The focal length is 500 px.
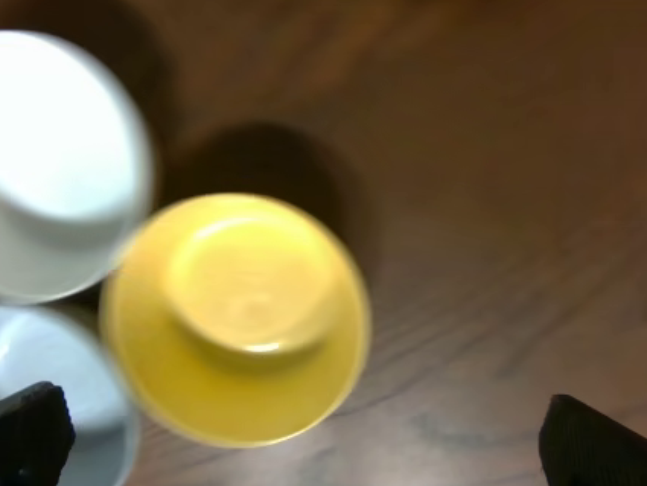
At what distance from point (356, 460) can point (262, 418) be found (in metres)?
0.070

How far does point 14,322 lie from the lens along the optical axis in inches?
10.38

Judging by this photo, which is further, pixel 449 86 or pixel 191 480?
pixel 191 480

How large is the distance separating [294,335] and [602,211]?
0.166 m

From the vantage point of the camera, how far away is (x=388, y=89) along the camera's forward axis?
0.241 m

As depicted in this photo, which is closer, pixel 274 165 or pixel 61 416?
pixel 61 416

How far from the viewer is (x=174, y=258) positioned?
0.834ft

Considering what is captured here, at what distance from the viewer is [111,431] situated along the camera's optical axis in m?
0.277

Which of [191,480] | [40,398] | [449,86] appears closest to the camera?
[40,398]

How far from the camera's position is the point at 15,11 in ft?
0.787

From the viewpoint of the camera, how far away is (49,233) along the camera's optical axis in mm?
259

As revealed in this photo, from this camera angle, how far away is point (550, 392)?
0.872 ft

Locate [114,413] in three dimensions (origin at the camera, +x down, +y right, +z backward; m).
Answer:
(0.099, -0.121, -0.278)

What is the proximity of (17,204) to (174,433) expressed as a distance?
0.154m

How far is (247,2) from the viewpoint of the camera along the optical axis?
23.6cm

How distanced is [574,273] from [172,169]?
211mm

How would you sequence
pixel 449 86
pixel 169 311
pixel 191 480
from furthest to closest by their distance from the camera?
1. pixel 191 480
2. pixel 169 311
3. pixel 449 86

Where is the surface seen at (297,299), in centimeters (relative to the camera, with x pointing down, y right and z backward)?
(3.0, -1.4, -26.1)

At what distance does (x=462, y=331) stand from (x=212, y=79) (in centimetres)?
18.1

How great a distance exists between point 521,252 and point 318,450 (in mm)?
154

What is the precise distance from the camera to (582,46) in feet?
0.769

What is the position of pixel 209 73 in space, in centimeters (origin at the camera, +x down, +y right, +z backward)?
(-8.4, -5.7, -24.2)
